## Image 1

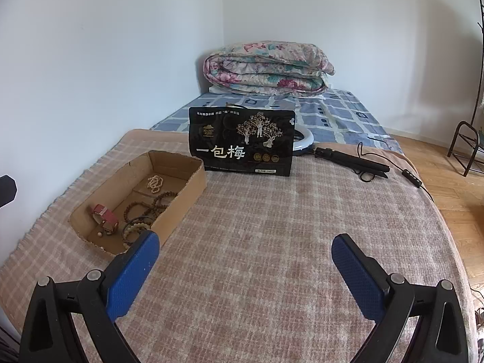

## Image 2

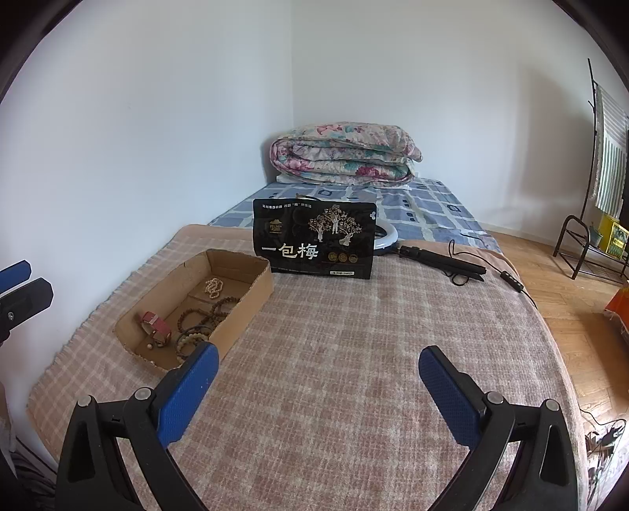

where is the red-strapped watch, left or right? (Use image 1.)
left
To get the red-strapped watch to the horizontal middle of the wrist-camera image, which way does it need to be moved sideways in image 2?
right
